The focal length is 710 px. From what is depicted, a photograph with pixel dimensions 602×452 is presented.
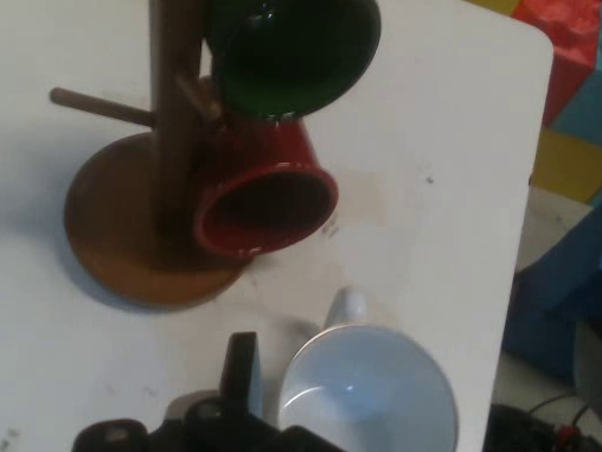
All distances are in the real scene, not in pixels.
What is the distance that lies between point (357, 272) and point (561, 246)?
2.147ft

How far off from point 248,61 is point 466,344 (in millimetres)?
286

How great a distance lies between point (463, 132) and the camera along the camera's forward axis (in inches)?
25.65

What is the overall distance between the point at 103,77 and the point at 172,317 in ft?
0.73

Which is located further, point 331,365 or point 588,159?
point 588,159

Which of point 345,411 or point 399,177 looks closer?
point 345,411

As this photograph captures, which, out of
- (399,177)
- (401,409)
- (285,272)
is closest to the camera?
(401,409)

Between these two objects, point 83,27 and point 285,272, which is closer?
point 285,272

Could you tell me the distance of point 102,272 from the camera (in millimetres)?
504

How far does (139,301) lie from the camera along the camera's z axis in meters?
0.51

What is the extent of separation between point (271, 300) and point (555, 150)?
88.8 cm

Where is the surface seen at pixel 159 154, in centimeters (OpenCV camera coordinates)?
(-8.8, -4.5, 44.6)

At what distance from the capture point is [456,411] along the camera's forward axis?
42.1cm

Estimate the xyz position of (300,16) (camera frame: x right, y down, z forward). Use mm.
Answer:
(0, -114, 389)

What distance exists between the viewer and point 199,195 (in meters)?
0.45

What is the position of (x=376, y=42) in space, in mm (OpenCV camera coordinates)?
(39, -95, 370)

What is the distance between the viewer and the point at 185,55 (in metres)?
0.36

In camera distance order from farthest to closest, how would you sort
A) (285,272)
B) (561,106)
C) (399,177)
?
(561,106)
(399,177)
(285,272)

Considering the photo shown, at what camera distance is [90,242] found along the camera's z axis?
0.51 m

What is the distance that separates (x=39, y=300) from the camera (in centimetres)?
50.2

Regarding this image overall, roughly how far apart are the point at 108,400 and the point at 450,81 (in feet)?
1.37

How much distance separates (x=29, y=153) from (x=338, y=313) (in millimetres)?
277

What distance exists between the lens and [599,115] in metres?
1.16
